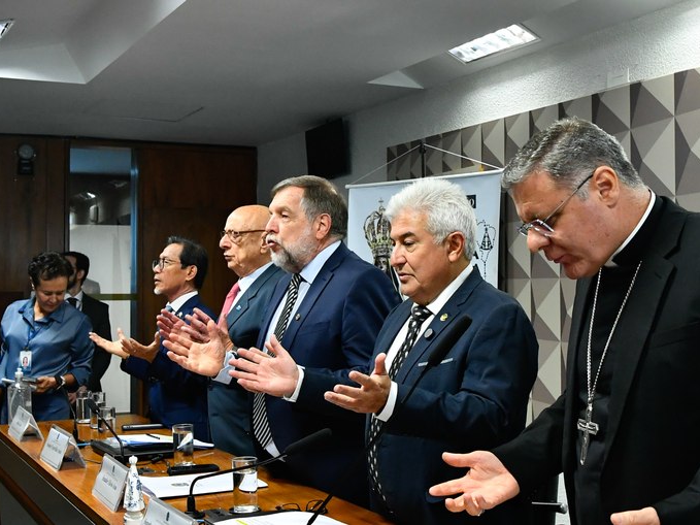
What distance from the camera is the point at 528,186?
1.62 m

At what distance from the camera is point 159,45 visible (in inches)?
179

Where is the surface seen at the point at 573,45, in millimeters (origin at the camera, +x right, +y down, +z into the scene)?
(1100, -1065, 4245)

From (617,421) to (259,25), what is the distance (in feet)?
10.2

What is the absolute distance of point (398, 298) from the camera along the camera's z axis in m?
2.84

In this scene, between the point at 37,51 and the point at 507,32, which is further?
the point at 37,51

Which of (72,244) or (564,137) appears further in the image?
(72,244)

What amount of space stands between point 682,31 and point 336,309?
2035 millimetres

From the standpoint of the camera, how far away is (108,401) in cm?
739

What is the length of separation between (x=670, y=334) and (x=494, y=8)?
265 centimetres

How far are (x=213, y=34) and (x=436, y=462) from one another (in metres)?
2.84

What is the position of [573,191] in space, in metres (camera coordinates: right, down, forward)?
(0.40, -0.13, 1.56)

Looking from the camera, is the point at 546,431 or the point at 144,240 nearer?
the point at 546,431

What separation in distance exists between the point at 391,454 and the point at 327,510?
22 centimetres

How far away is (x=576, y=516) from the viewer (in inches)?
64.5

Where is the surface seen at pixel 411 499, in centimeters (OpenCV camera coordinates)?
(15, 57, 209)

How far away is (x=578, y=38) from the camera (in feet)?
13.8

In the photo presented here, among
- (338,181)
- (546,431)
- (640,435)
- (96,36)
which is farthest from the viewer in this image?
(338,181)

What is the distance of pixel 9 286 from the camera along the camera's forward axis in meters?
7.01

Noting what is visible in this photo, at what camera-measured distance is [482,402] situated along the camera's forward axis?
200 cm

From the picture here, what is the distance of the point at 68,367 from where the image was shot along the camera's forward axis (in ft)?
16.1

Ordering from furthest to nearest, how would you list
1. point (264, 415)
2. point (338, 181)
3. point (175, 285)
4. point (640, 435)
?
1. point (338, 181)
2. point (175, 285)
3. point (264, 415)
4. point (640, 435)

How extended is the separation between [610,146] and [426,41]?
114 inches
